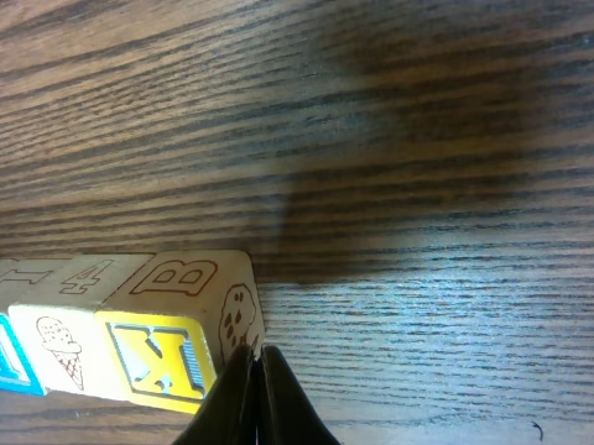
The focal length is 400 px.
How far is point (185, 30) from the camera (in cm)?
9.0
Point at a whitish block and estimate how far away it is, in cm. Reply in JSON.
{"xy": [51, 315], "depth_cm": 9.8}
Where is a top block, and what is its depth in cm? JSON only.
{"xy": [180, 314], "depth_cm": 8.5}
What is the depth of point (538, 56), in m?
0.071
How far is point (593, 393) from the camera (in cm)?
9.4
